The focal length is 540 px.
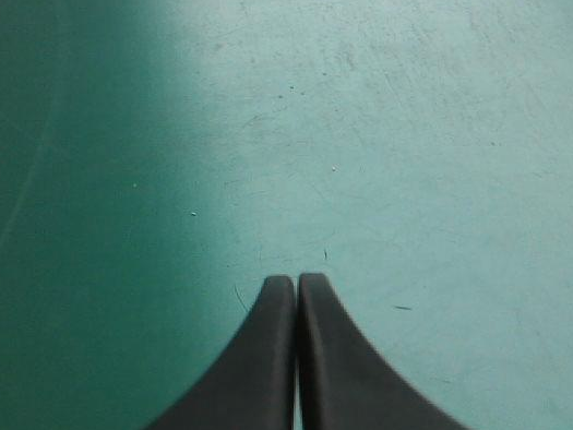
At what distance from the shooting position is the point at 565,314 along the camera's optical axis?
0.965 feet

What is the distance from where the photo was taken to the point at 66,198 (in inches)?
12.95

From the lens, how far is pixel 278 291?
0.351 ft

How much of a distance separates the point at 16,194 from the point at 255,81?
0.18 metres

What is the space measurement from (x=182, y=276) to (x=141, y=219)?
0.05 metres

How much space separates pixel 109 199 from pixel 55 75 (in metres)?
0.13

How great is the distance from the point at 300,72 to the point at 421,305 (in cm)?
20.3

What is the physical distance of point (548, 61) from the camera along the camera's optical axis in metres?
0.42

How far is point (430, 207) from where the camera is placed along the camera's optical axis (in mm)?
334

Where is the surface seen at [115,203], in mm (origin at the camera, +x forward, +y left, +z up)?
(327, 103, 7)

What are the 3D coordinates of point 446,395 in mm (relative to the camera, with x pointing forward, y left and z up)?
(267, -77, -86)

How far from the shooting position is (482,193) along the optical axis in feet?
1.12

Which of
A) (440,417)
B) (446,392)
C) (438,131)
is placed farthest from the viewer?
(438,131)

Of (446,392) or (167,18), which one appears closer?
(446,392)

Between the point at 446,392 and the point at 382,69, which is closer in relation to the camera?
the point at 446,392

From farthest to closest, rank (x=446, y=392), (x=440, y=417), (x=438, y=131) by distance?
(x=438, y=131) > (x=446, y=392) > (x=440, y=417)

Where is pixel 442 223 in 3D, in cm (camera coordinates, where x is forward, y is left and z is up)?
(32.7, -9.4, -0.5)

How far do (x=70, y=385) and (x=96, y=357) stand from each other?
16 mm

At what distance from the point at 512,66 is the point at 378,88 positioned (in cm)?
11.5

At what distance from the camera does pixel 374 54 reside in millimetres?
424

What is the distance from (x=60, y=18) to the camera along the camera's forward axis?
1.434 feet

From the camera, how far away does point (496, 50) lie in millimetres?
432

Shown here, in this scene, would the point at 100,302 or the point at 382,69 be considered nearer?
the point at 100,302
